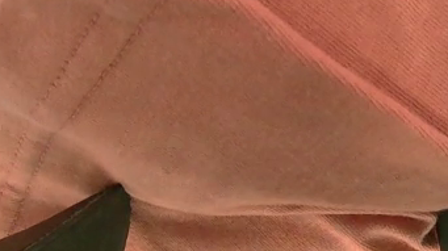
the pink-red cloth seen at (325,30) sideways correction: right by 0.5 inches
